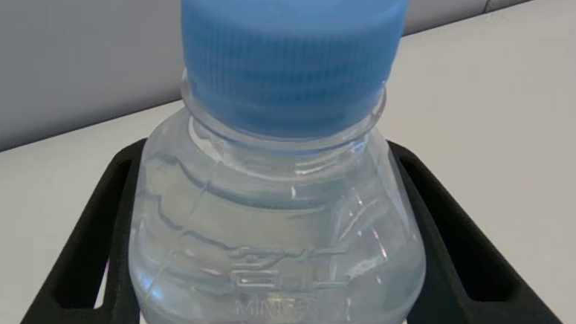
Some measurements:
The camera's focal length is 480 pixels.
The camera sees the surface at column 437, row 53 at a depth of 15.7in.
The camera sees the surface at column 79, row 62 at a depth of 10.7in.
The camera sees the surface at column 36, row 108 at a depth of 10.9in.
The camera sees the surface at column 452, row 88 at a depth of 14.6in.
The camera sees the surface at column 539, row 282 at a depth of 10.6in.
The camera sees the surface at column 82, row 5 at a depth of 9.8in.
